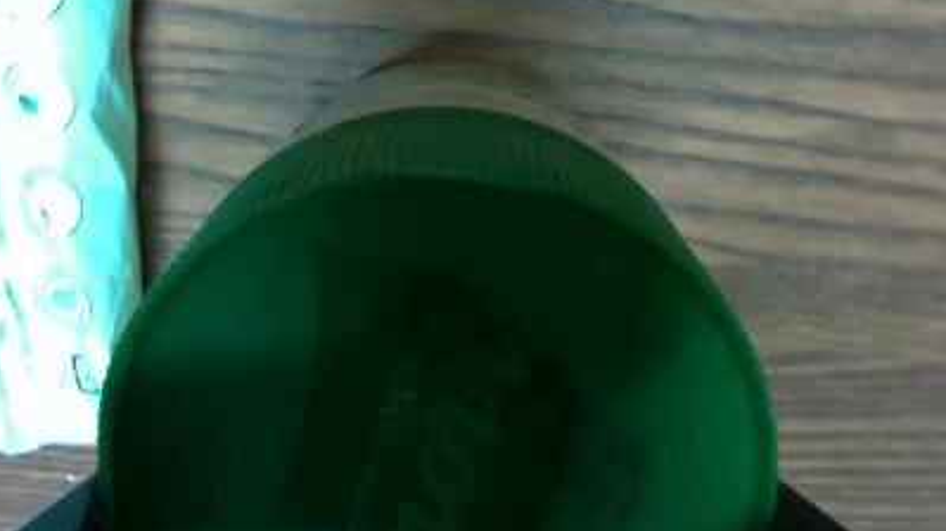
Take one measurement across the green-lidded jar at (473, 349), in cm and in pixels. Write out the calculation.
Real size: about 5.6 cm
Edges: (117, 349), (752, 349)
Size in pixels = 752 - 117 = 635 px
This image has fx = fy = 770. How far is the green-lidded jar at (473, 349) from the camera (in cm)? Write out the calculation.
Distance = focal length * real size / size in pixels = 770 * 5.6 / 635 = 6.8 cm
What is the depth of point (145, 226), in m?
0.156
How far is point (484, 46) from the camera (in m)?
0.144
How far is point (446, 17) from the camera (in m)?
0.143
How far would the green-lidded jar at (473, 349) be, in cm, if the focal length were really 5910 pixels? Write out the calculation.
Distance = focal length * real size / size in pixels = 5910 * 5.6 / 635 = 52.1 cm
